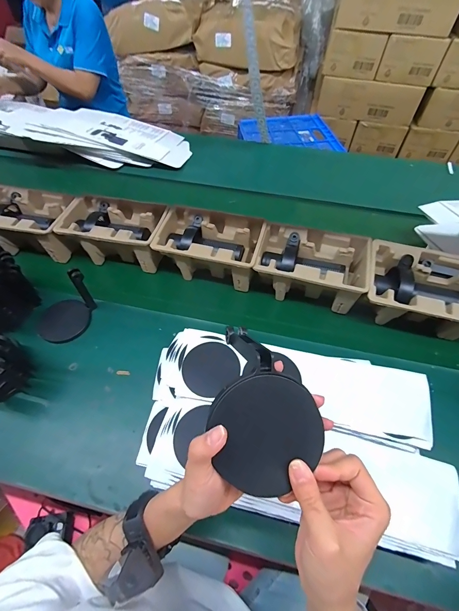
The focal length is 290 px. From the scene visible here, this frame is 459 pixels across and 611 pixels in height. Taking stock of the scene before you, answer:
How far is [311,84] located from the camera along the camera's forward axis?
179.9 centimetres

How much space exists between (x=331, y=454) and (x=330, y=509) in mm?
48

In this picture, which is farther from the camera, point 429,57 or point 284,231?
point 429,57

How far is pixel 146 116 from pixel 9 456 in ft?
6.531

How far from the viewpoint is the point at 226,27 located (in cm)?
150.3

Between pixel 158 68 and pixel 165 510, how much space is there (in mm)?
2141

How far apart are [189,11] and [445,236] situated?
5.777 feet

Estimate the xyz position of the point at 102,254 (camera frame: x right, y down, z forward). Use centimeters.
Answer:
(-30.8, -12.4, 70.0)

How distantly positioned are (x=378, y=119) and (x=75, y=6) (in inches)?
57.60

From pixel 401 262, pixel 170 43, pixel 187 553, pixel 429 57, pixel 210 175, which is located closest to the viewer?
pixel 187 553

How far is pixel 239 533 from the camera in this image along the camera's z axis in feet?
1.397

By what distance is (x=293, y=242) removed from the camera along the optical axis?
62.7 centimetres

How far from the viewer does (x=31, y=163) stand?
1.083 metres

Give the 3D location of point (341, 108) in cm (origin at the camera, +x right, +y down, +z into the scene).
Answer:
(61.1, -107.2, 157.6)

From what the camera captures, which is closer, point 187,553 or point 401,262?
point 187,553

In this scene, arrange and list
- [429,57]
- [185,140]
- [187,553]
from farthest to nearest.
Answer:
[429,57]
[185,140]
[187,553]

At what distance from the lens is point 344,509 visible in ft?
0.814

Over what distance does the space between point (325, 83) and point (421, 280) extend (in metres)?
1.474

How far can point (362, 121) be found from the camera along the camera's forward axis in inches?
61.95

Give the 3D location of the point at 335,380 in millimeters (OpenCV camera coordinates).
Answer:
(180, 129, 492)

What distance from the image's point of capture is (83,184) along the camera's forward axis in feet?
3.568

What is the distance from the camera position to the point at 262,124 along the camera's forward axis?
1.084 m

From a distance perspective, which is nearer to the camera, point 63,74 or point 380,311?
point 380,311
